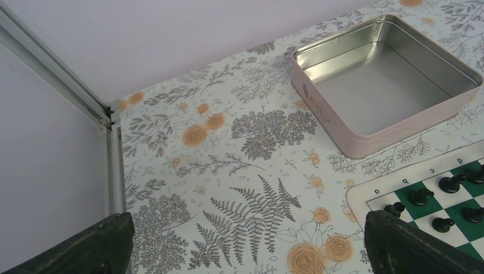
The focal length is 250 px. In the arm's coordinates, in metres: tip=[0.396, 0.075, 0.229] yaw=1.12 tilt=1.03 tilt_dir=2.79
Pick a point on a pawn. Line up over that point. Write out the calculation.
Pawn: at (449, 184)
Where the gripper would land: below the image
Gap right in the image: about 0.206 m
Gap up in the image: about 0.089 m
Image right, in the arm's axes = (cos(yaw), sin(yaw)) = (cos(1.12), sin(1.12)) = (0.436, 0.900)
Image up, in the arm's axes = (-sin(yaw), cos(yaw)) = (-0.900, 0.436)
Move = gap right * image right + gap up * image up = 0.206 * (0.436, 0.900) + 0.089 * (-0.900, 0.436) = (0.010, 0.224) m
Goal = tip + move = (0.396, 0.075) + (0.010, 0.224) = (0.406, 0.299) m
Length of the move = sqrt(0.010^2 + 0.224^2) = 0.224 m
Lined up to begin with (within 0.02 m)? 0.224 >= 0.02, so no
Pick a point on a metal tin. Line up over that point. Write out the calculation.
Metal tin: at (382, 84)
Where the gripper would land: below the image
Gap right in the image: about 0.182 m
Gap up in the image: about 0.262 m
Image right, in the arm's axes = (cos(yaw), sin(yaw)) = (cos(1.12), sin(1.12)) = (0.436, 0.900)
Image up, in the arm's axes = (-sin(yaw), cos(yaw)) = (-0.900, 0.436)
Move = gap right * image right + gap up * image up = 0.182 * (0.436, 0.900) + 0.262 * (-0.900, 0.436) = (-0.156, 0.278) m
Goal = tip + move = (0.396, 0.075) + (-0.156, 0.278) = (0.240, 0.353) m
Length of the move = sqrt((-0.156)^2 + 0.278^2) = 0.319 m
Lined up to begin with (within 0.02 m)? 0.319 >= 0.02, so no
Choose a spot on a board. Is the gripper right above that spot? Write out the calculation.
Board: at (385, 190)
Where the gripper would land: below the image
Gap right in the image: about 0.137 m
Gap up in the image: about 0.089 m
Image right, in the arm's axes = (cos(yaw), sin(yaw)) = (cos(1.12), sin(1.12)) = (0.436, 0.900)
Image up, in the arm's axes = (-sin(yaw), cos(yaw)) = (-0.900, 0.436)
Move = gap right * image right + gap up * image up = 0.137 * (0.436, 0.900) + 0.089 * (-0.900, 0.436) = (-0.020, 0.162) m
Goal = tip + move = (0.396, 0.075) + (-0.020, 0.162) = (0.376, 0.237) m
Length of the move = sqrt((-0.020)^2 + 0.162^2) = 0.163 m
Lined up (within 0.02 m)? 0.163 >= 0.02, so no
